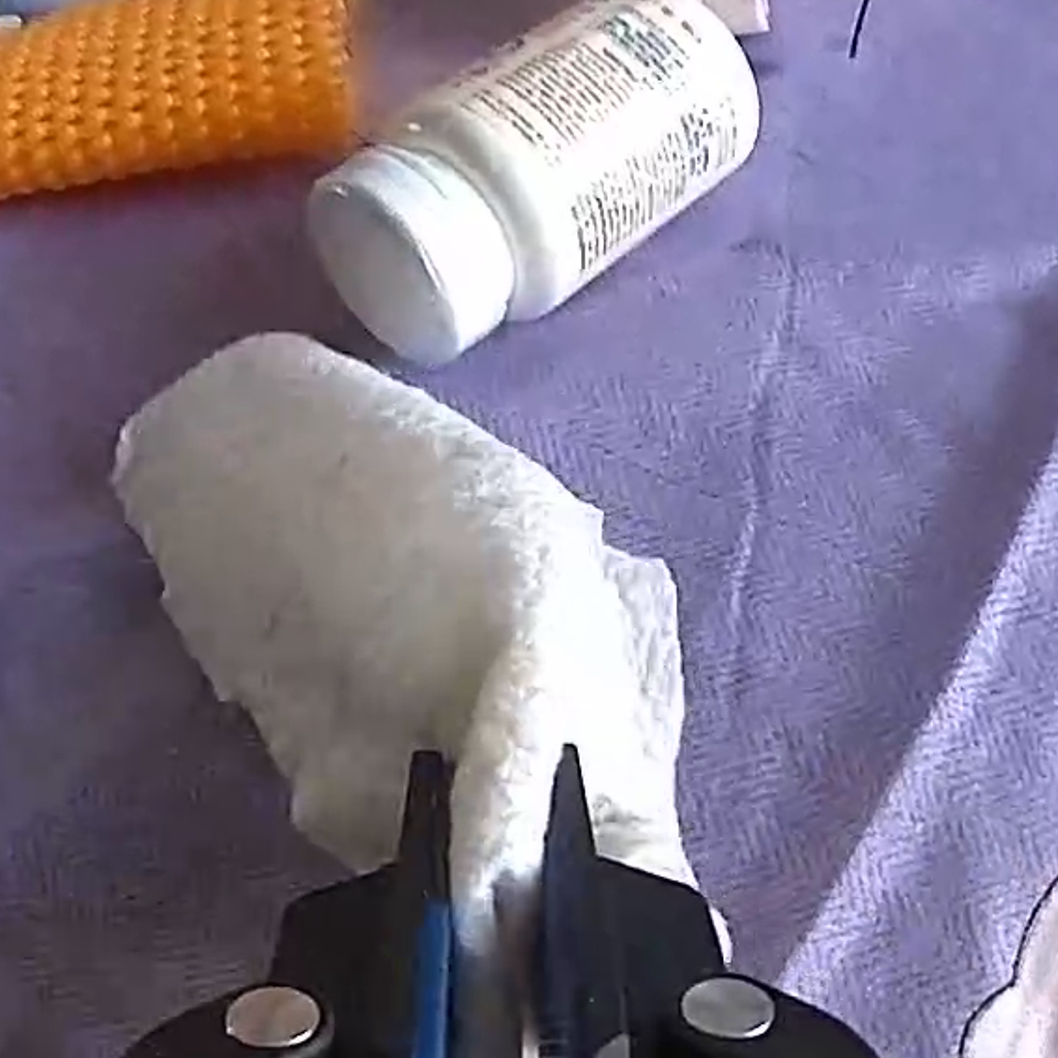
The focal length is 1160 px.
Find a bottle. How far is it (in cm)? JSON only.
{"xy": [602, 122], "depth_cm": 20.2}
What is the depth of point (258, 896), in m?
0.15
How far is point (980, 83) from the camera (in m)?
0.25
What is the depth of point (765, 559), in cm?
17.9
